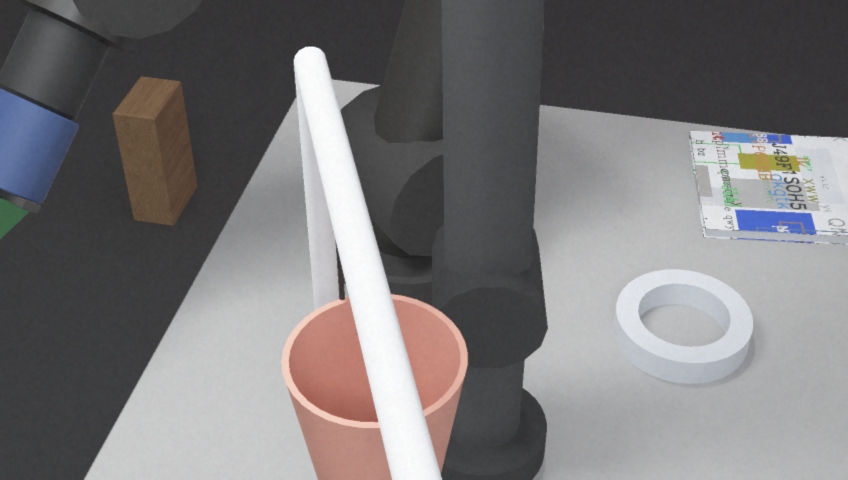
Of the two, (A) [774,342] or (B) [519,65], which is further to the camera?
(A) [774,342]

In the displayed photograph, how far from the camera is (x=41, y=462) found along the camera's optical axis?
2.06 metres

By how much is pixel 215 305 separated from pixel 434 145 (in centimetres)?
24.5

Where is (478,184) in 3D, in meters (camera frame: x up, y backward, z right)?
(0.033, -0.702, 0.032)

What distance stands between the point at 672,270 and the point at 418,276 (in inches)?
8.71

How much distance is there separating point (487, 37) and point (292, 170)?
0.56 m

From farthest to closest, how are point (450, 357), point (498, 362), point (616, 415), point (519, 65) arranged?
point (616, 415), point (498, 362), point (519, 65), point (450, 357)

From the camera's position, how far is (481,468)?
2.769 feet

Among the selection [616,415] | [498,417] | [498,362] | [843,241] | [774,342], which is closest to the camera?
[498,362]

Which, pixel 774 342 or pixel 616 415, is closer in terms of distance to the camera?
pixel 616 415

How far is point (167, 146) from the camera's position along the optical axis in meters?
2.45

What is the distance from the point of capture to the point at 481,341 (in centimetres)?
76.8

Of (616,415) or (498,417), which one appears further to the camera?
(616,415)

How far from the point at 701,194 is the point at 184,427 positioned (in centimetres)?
53.1

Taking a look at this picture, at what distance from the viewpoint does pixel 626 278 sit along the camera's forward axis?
1.05 m

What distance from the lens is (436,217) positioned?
3.192 ft

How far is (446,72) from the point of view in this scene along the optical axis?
67.2 centimetres

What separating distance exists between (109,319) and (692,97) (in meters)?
1.51

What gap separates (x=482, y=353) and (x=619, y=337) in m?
0.24

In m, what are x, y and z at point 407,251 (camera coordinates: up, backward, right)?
(-0.010, -0.977, -0.014)

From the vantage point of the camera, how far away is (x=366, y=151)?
970mm

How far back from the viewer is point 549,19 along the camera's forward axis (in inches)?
127.18

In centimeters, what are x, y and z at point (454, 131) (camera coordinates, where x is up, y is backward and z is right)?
(6.3, -68.9, 1.8)
